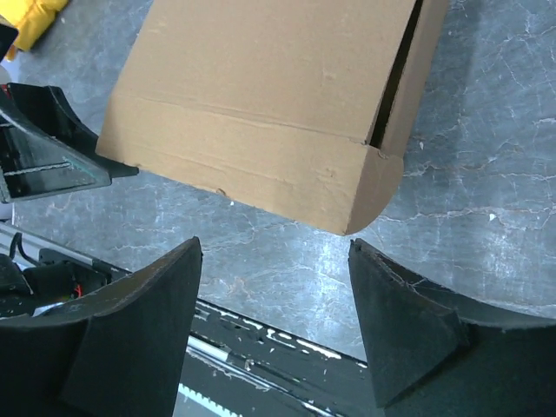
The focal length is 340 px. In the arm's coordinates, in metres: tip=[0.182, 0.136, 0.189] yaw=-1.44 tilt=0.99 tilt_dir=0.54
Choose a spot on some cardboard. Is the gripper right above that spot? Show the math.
Cardboard: at (276, 106)
Where the gripper would land: (333, 235)
Error right in the picture ≈ -0.044 m
Error up in the picture ≈ 0.087 m
Picture right, in the arm's axes = (cos(yaw), sin(yaw)) = (cos(-1.44), sin(-1.44)) = (0.130, -0.991)
Picture up, in the arm's axes = (-sin(yaw), cos(yaw)) = (0.991, 0.130)
Move = error right × picture right + error up × picture up = -0.044 × (0.130, -0.991) + 0.087 × (0.991, 0.130) = (0.080, 0.055) m
New position = tip + move = (0.182, 0.136) + (0.080, 0.055) = (0.262, 0.191) m
Distance to move = √(0.080² + 0.055²) = 0.097 m
Lined up (within 0.02 m)? 0.097 ≥ 0.02, so no
